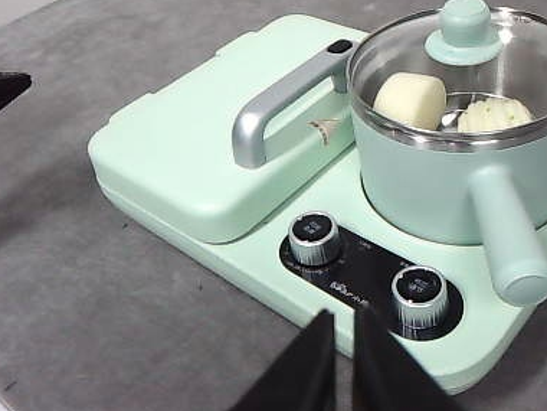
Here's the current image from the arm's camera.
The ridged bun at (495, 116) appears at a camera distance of 41 cm.
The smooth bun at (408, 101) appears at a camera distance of 43 cm.
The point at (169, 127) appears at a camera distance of 52 cm.
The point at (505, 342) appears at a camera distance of 37 cm.
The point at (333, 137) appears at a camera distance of 49 cm.
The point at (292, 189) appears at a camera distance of 48 cm.
